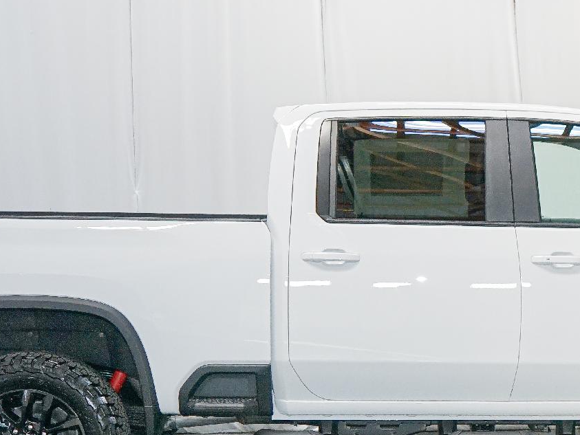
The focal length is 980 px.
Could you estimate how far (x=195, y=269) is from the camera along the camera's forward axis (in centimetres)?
416

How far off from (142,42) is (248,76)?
2.37ft

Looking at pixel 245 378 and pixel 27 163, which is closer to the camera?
pixel 245 378

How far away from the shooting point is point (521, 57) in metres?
6.45

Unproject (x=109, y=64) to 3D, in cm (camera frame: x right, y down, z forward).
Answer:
(-117, -99, 667)

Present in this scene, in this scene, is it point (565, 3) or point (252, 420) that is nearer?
point (252, 420)

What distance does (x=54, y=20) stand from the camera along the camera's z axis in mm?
6682

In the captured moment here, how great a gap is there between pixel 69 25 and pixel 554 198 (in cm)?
378

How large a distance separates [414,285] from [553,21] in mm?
3067

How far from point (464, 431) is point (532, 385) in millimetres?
381

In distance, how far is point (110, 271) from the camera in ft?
13.8

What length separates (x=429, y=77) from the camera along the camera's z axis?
6538mm

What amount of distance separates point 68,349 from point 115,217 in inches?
25.4

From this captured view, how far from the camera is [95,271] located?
4.21 metres

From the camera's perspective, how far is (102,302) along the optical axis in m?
4.23

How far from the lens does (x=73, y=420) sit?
435cm

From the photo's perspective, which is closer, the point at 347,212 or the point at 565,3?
the point at 347,212

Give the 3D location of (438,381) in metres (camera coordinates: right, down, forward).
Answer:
(0.63, 0.70, 4.09)

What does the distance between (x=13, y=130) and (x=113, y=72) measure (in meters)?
0.75

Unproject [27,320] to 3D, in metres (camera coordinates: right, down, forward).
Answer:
(-1.12, 0.45, 4.35)

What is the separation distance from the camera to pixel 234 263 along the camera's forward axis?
4136 mm
